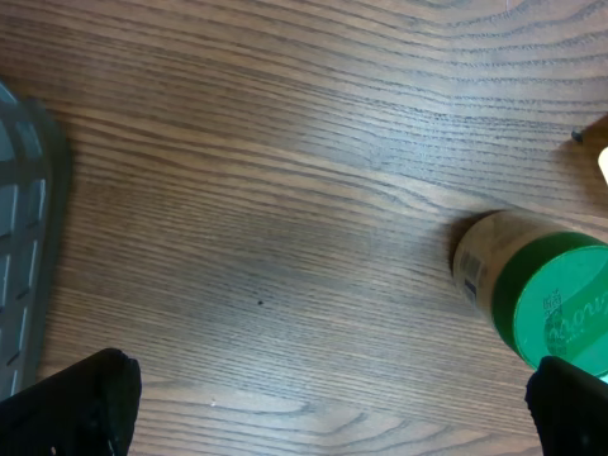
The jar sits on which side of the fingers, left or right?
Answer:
Right.
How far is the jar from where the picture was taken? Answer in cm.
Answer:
18 centimeters.
